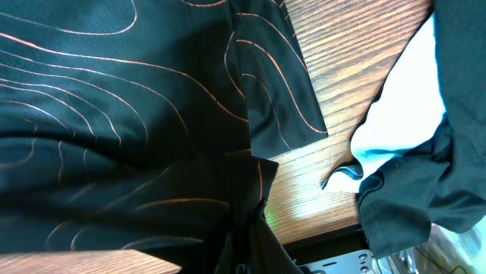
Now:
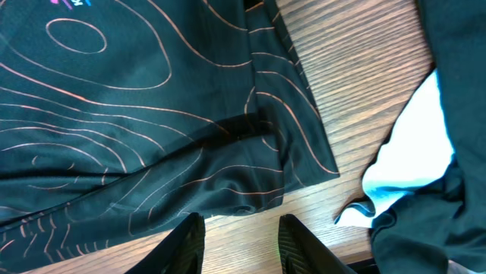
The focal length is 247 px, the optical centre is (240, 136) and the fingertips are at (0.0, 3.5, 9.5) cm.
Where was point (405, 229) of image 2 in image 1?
[392, 192]
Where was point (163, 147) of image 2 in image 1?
[136, 109]
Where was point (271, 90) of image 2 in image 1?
[253, 37]
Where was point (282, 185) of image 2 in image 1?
[267, 146]
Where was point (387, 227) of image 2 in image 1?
[374, 191]
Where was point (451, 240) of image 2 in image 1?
[435, 203]
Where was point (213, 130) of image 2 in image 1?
[190, 87]
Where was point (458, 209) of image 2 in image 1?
[445, 171]
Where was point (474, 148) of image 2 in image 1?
[466, 106]
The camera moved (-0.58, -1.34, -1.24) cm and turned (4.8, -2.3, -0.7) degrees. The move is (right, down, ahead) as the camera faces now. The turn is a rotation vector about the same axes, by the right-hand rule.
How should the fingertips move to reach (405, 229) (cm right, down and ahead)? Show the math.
Match in image 1: (392, 192)
Lens distortion: small
With the camera's turn undone = (392, 192) rotated by (-4.8, 2.3, 0.7) degrees = (409, 218)
Parallax in y = 218 - 229 = -11 px
Pixels from centre = 218 - 136 = 82 px
Depth = (focal length * move down - pixels from centre * move ahead) / parallax = (247 * (-1.34) - 82 * (-1.24)) / (-11) = (-330.98 - (-101.68)) / (-11) = -229.3 / (-11) = 20.8 cm
Right of the camera ~ 14.1 cm
Down from the camera ~ 8.0 cm
From the fingertips = (right, down, depth) - fingertips = (14.1, 8.0, 20.8) - (0.0, 3.5, 9.5) = (14.1, 4.5, 11.3) cm
Between the fingers? no
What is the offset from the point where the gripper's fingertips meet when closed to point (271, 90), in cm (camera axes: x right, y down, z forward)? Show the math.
Match in image 1: (253, 37)
Lens distortion: small
With the camera's turn undone = (253, 37) rotated by (-4.8, 2.3, 0.7) degrees = (264, 60)
Parallax in y = 60 - 90 = -30 px
Pixels from centre = 60 - 136 = -76 px
Depth = (focal length * move down - pixels from centre * move ahead) / parallax = (247 * (-1.34) - (-76) * (-1.24)) / (-30) = (-330.98 - 94.24) / (-30) = -425.22 / (-30) = 14.2 cm
Right of the camera = (x - centre x) * depth / focal length = (271 - 240) * 14.2 / 247 = 1.8 cm
Down from the camera = (y - centre y) * depth / focal length = (90 - 136) * 14.2 / 247 = -2.6 cm
From the fingertips = (right, down, depth) - fingertips = (1.8, -2.6, 14.2) - (0.0, 3.5, 9.5) = (1.8, -6.1, 4.7) cm
Between the fingers? no
